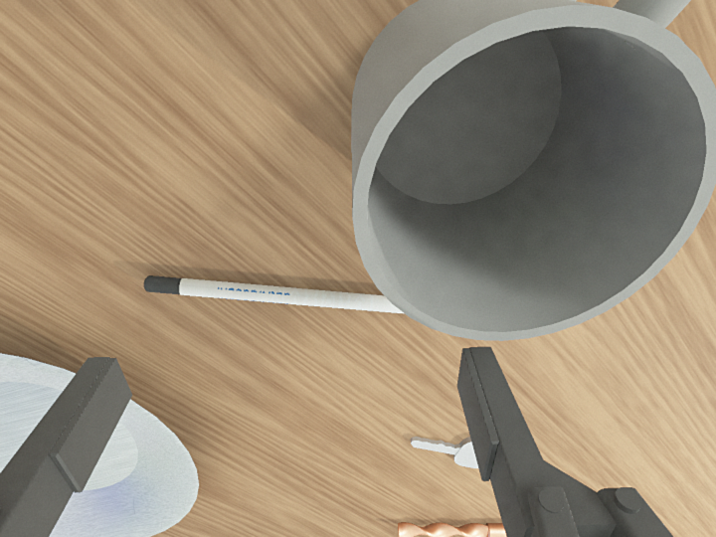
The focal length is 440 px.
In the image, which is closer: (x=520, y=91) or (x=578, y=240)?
(x=578, y=240)

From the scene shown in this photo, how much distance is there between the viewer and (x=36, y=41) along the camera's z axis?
140 mm

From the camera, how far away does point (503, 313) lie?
116 millimetres

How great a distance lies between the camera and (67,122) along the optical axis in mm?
154

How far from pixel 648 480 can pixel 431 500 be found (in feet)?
0.462

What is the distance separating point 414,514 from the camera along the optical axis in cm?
30.8

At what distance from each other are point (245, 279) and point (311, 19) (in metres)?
0.105

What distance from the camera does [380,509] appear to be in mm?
303

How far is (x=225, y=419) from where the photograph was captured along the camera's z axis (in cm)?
24.6

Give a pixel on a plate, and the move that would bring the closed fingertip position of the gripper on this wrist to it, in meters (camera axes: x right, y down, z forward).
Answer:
(127,471), offset (-0.119, 0.092, 0.136)

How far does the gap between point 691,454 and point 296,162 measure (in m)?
0.294

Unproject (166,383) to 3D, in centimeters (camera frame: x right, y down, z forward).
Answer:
(-9.9, 5.9, 22.9)

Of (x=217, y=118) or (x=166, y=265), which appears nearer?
(x=217, y=118)

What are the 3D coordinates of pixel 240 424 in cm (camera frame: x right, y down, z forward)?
(-6.6, 8.7, 24.9)

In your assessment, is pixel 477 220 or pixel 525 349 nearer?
pixel 477 220

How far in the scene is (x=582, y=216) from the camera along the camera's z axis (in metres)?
0.126

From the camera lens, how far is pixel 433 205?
6.57 inches

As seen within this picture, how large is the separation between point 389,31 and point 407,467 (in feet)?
0.798

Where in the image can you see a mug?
(527,159)

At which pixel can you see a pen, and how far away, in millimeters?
(268,293), 189 millimeters

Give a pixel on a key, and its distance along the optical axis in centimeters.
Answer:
(457, 450), 26.1 centimeters
